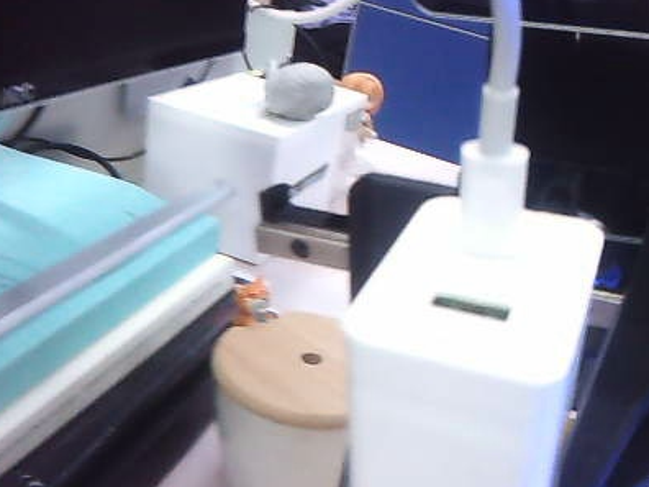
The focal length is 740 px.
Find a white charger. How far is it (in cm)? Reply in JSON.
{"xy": [472, 435], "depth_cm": 10.2}
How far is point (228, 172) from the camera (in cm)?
64.2
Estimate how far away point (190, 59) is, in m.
0.54
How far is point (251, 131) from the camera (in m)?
0.62
